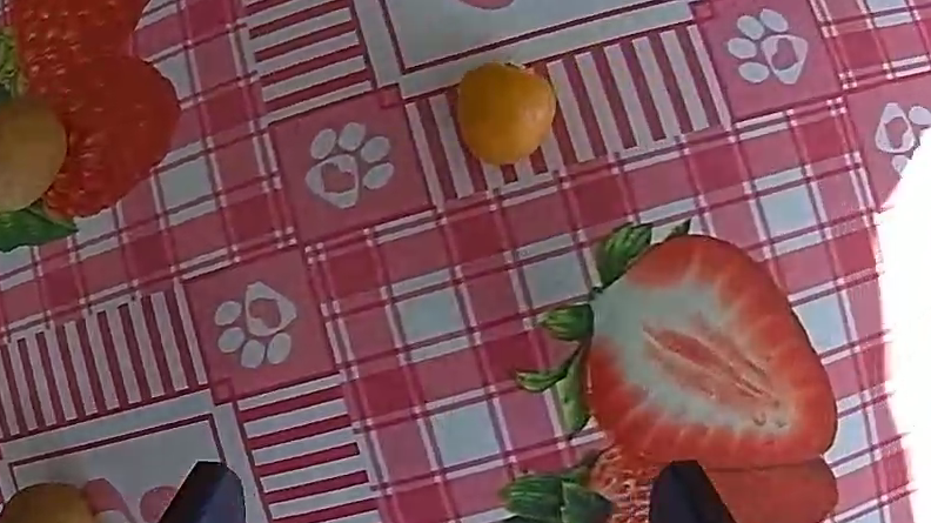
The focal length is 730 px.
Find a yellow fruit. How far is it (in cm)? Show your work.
Location: (504, 105)
Edge pixels: (506, 64), (506, 165)
Size in the image = 165 - 64 = 101 px
Actual size ≈ 2.0 cm
Depth = focal length · actual size / size in the image = 730 · 2.0 / 101 = 14.5 cm
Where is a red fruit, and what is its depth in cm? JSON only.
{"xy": [700, 360], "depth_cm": 14.4}
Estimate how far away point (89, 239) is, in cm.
15.9
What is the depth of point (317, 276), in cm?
15.3
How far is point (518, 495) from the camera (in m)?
0.148
